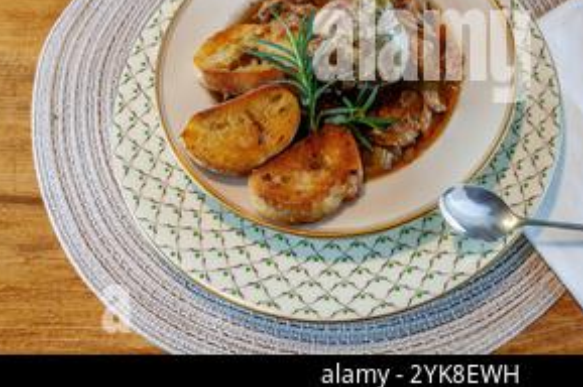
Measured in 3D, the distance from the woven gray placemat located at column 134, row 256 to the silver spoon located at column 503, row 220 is 231 mm.
